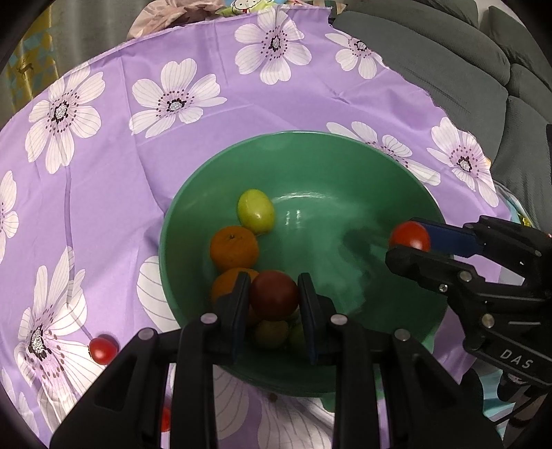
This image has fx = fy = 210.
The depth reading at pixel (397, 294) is 15 centimetres.
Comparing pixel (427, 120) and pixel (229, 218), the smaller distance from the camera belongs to pixel (229, 218).
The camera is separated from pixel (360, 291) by 18 centimetres.
